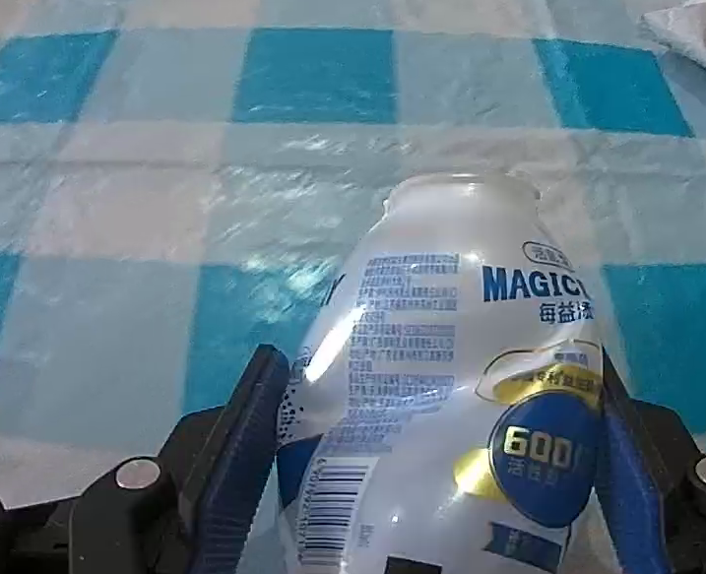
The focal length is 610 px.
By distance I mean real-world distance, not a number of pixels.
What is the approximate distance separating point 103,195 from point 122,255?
2.5 cm

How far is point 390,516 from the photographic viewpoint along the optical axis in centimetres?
8.9

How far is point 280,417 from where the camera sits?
0.113m

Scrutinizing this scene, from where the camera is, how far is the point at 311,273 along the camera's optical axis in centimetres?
16.4

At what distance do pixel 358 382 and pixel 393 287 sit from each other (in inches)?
0.74

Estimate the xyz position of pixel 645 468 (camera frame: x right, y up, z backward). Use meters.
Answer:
(0.041, -0.028, -0.077)

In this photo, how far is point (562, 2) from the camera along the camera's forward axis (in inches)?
9.57

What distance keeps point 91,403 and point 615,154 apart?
18.1cm

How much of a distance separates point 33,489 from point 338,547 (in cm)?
8.6

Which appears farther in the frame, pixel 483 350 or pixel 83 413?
pixel 83 413

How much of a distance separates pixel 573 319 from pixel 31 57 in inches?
9.03

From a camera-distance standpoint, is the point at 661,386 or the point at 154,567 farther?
the point at 661,386

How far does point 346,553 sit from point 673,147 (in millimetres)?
182

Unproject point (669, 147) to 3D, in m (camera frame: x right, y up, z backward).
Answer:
(0.114, 0.049, -0.193)

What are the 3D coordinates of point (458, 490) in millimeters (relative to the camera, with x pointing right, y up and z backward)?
(15, -32, -89)

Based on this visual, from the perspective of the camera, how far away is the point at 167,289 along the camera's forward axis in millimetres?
160

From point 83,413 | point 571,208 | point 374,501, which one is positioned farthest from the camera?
point 571,208

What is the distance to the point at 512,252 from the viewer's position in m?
0.110

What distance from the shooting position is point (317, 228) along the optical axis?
0.564ft

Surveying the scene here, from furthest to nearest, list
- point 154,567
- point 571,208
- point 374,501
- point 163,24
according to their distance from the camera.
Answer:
point 163,24 > point 571,208 > point 374,501 > point 154,567

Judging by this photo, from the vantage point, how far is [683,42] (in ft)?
0.676

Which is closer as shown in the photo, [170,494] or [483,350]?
[170,494]

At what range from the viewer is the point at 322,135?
0.192 m
